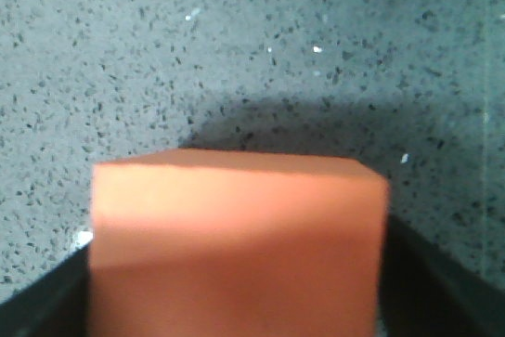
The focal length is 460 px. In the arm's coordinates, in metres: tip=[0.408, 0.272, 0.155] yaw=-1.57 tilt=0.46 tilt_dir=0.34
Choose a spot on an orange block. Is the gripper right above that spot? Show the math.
Orange block: at (229, 255)
Going straight down, the gripper lands at: (260, 254)
Gap right in the image ~ -0.002 m
Gap up in the image ~ 0.005 m
Image right, in the arm's axes = (cos(yaw), sin(yaw)) = (cos(-1.57), sin(-1.57)) = (0.001, -1.000)
Image up, in the arm's axes = (-sin(yaw), cos(yaw)) = (1.000, 0.001)
Move = gap right * image right + gap up * image up = -0.002 * (0.001, -1.000) + 0.005 * (1.000, 0.001) = (0.005, 0.002) m
Target = tip + move = (0.408, 0.272) + (0.005, 0.002) = (0.413, 0.274) m
Length of the move = sqrt(0.005**2 + 0.002**2) = 0.005 m
Lined up (within 0.02 m)? 0.005 < 0.02, so yes
